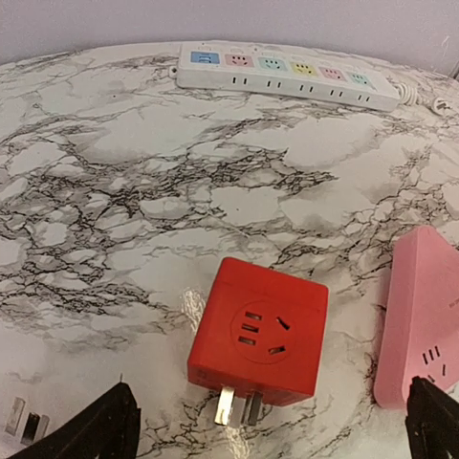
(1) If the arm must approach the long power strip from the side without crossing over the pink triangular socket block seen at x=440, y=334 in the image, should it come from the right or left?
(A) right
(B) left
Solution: (B) left
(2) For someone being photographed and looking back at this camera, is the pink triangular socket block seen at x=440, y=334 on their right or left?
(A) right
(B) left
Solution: (B) left
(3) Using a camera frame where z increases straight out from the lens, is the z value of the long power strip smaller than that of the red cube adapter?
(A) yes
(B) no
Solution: (B) no
